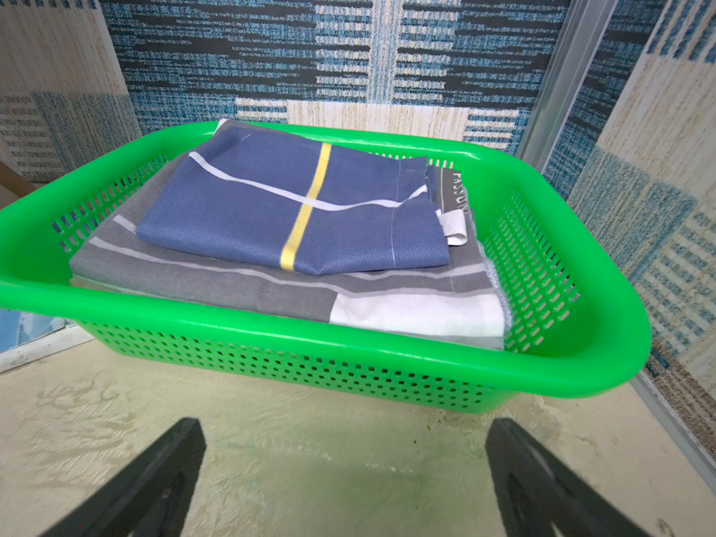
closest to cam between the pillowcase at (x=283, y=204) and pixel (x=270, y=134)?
the pillowcase at (x=283, y=204)
